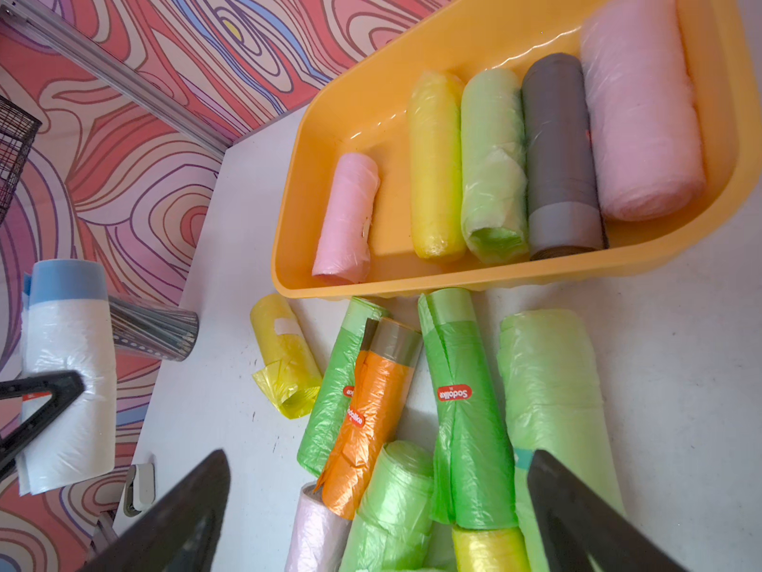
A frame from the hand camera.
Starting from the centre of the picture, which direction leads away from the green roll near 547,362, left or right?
Left
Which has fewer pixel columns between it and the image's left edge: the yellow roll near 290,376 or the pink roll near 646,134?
The yellow roll
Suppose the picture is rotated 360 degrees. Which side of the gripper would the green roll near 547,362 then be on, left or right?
Right
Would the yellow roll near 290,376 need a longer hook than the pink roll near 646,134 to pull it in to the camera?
Yes
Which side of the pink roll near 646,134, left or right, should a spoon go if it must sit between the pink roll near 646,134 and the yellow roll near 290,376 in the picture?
Left
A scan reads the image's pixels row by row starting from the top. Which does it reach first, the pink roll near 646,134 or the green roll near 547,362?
The pink roll
